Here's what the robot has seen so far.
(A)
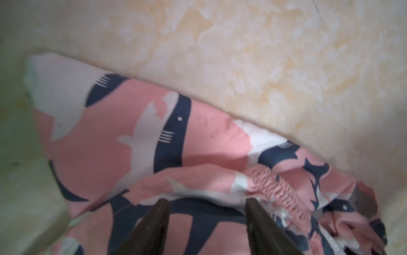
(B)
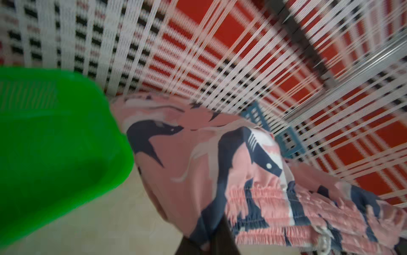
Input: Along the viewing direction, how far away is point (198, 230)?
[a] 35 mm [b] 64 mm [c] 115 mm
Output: [b]
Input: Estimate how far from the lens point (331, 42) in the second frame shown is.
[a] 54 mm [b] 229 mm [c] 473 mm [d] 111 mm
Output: [c]
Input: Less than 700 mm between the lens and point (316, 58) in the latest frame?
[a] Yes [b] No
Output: [a]
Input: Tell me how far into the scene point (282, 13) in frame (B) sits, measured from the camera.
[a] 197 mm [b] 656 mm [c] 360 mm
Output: [c]
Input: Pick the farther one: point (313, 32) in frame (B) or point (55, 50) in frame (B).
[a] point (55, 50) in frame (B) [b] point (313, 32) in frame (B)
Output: [b]
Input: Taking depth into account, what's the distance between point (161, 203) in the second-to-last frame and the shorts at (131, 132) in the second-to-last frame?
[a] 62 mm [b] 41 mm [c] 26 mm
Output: [a]
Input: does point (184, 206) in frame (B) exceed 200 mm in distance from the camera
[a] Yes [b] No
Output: [b]
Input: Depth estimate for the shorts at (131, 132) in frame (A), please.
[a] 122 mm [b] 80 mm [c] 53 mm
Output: [a]
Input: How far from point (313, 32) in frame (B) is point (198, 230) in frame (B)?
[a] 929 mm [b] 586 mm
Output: [b]
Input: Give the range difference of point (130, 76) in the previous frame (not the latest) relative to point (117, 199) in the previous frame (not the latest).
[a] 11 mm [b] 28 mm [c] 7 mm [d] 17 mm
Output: [b]
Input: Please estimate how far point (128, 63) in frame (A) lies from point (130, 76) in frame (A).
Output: 11 mm
